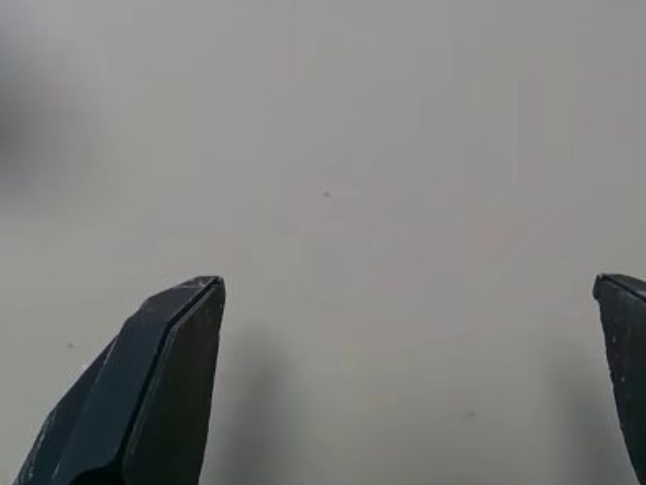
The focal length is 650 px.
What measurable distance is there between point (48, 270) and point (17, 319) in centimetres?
1.3

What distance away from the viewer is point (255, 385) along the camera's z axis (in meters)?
0.14

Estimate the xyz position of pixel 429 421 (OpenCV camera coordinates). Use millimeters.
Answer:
(24, 40, 143)

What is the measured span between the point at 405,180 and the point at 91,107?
82mm

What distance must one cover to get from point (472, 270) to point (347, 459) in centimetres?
5.7

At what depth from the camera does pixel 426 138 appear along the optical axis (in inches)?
7.00

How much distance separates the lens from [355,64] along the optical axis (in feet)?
0.61

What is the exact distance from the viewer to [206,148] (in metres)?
0.17

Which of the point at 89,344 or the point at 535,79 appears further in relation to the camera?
the point at 535,79

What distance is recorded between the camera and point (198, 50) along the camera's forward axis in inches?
7.09

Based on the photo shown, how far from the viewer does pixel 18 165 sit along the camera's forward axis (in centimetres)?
15.7

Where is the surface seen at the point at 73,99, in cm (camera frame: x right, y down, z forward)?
(-6.3, -3.6, 16.7)

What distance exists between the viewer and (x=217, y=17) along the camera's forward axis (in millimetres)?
186

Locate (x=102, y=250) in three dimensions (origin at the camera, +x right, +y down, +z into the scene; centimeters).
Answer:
(-5.0, 0.2, 15.0)

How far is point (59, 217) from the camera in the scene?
0.501ft

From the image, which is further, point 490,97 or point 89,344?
point 490,97

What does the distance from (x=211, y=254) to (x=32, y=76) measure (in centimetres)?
6.7

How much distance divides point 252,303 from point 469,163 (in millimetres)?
72

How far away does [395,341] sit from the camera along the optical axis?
0.494 ft

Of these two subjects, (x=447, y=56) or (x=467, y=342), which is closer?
(x=467, y=342)

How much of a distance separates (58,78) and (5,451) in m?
0.09
